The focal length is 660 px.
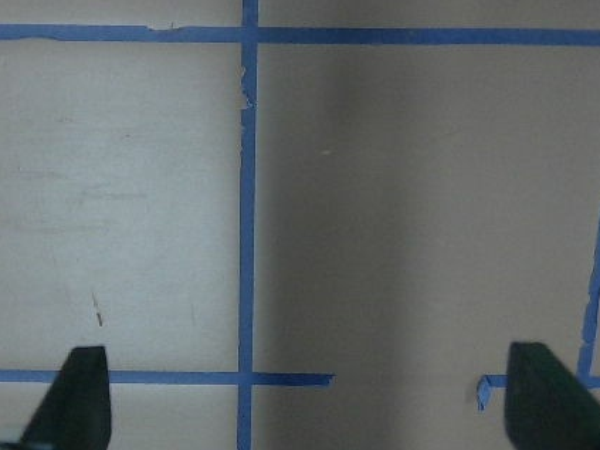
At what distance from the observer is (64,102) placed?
0.411 meters

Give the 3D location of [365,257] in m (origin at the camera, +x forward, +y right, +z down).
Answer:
(0.454, 0.044, 0.022)

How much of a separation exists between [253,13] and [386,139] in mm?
116

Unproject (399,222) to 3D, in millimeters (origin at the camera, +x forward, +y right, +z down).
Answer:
(448, 66, -2)

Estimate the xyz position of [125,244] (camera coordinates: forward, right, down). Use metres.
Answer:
(0.440, -0.117, 0.013)

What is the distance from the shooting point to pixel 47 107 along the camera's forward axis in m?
0.411

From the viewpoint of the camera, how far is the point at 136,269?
0.445 meters

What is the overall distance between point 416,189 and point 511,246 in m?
0.077

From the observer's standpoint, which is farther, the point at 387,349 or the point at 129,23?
the point at 387,349

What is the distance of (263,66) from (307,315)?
17.3 centimetres

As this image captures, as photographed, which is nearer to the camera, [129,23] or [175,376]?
[129,23]

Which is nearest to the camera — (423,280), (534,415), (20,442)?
(20,442)

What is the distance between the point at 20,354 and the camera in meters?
0.460

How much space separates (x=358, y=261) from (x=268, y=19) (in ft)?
0.558

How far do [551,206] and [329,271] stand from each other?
15.2 cm

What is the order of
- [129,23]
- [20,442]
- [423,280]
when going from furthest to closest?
[423,280], [129,23], [20,442]

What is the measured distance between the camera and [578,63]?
0.423 meters

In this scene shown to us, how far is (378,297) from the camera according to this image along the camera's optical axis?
463 mm

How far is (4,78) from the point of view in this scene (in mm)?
405

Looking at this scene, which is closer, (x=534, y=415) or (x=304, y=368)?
(x=534, y=415)

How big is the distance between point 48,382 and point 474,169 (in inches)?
12.96

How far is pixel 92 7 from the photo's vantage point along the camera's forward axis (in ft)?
1.299

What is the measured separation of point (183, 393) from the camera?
18.74 inches
